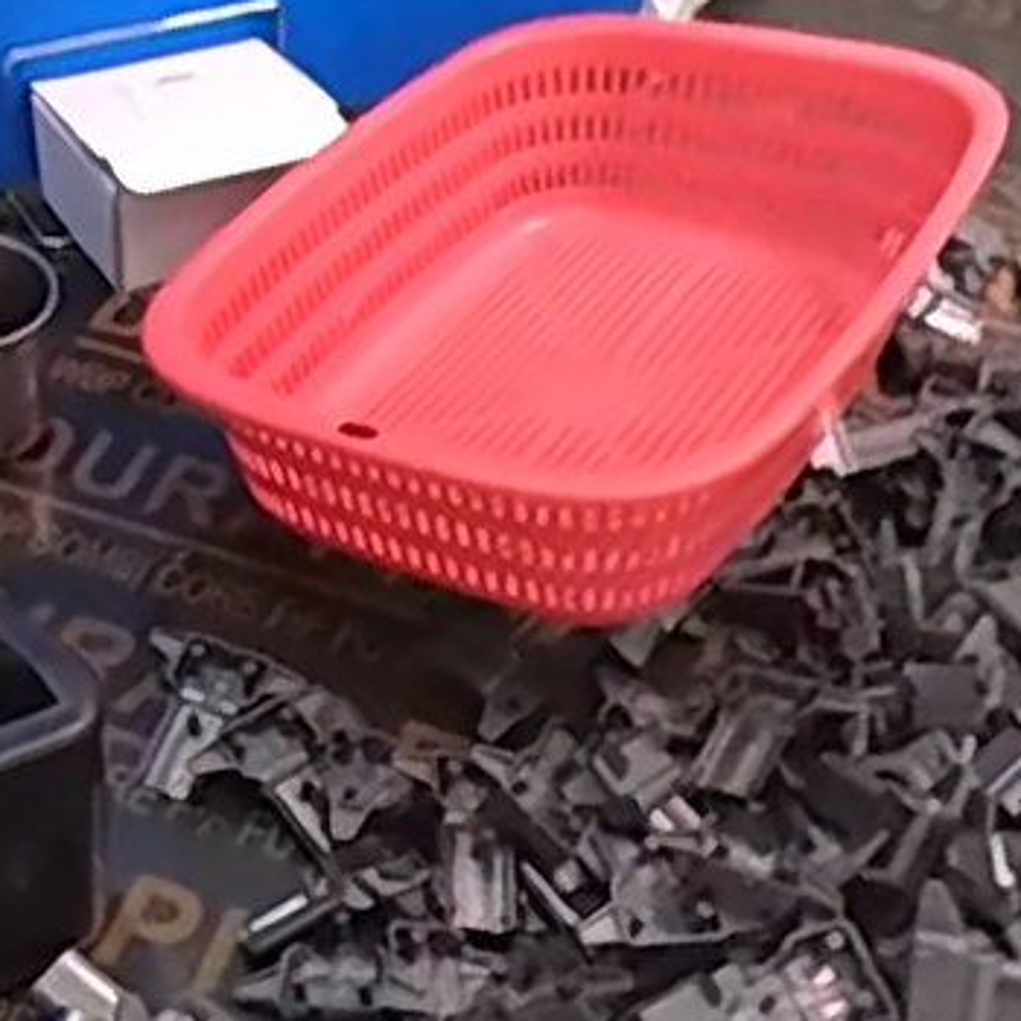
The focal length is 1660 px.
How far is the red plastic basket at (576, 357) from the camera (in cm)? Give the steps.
Opposite edges: (329, 550), (845, 39)
Real size ≈ 30.0 cm
Size in the image = √((845 − 329)² + (550 − 39)²) = 726 px
Distance from the camera = focal length × real size / size in the image = 1660 × 30.0 / 726 = 68.6 cm
